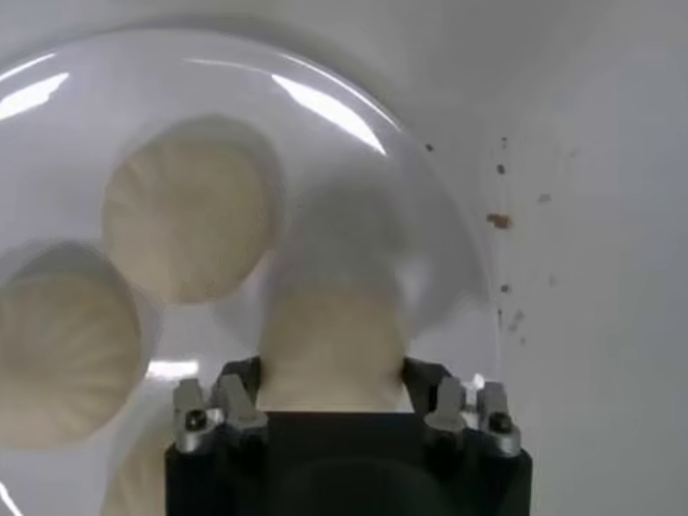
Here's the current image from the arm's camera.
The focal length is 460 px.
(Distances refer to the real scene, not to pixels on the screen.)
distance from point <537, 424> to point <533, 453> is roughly 17 millimeters
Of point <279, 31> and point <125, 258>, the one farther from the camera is point <279, 31>.
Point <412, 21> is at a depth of 262 millimeters.
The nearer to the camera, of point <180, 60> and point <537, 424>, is point <180, 60>.
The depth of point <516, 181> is 274 millimeters.
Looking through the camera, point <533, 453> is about 276 millimeters away.
